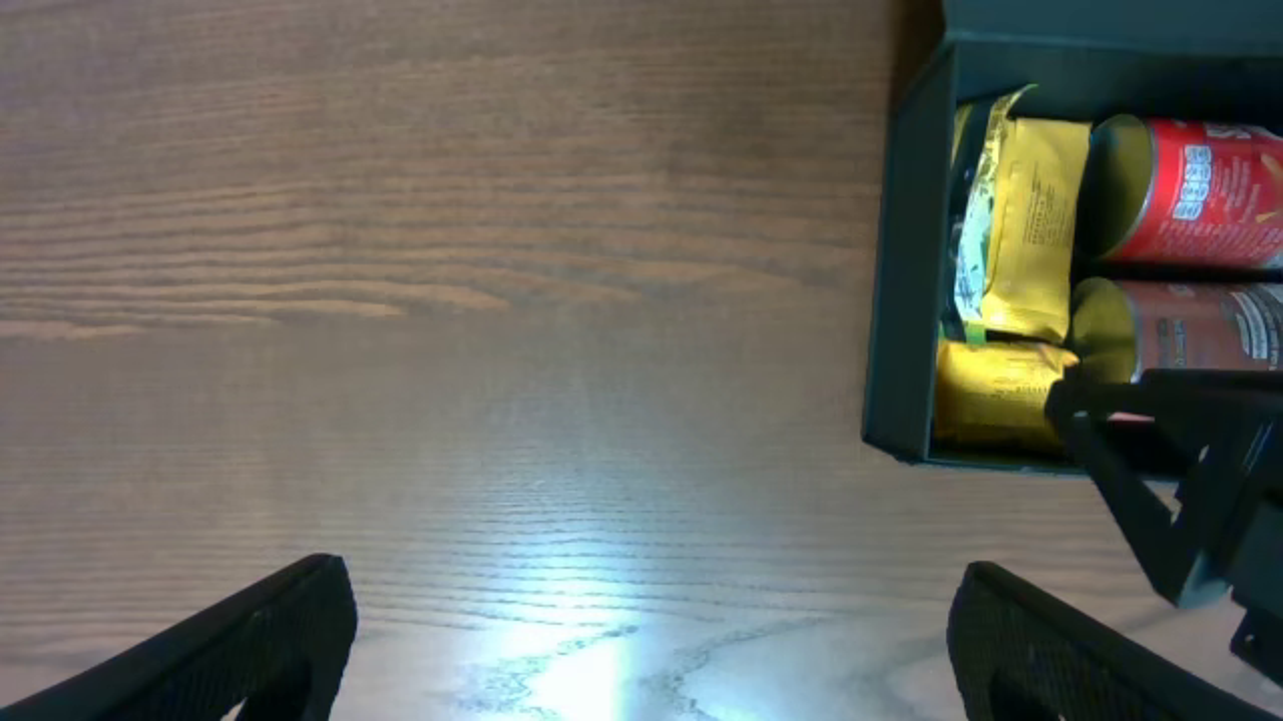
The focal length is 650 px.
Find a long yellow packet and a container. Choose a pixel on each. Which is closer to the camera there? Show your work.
Long yellow packet: at (1045, 143), depth: about 31.5 cm
Container: at (1183, 181), depth: about 27.6 cm
Comparison: 27.6 < 31.5
Answer: container
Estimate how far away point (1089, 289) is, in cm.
31.0
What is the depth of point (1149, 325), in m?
0.278
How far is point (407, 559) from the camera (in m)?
0.368
